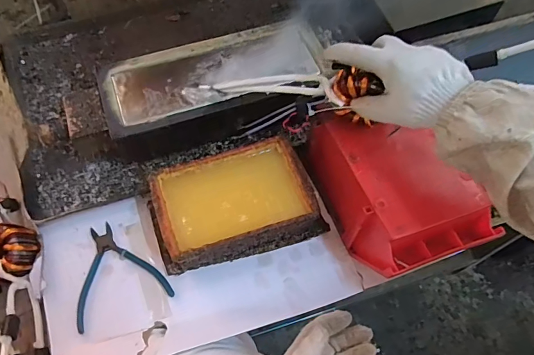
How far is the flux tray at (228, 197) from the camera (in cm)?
56.6
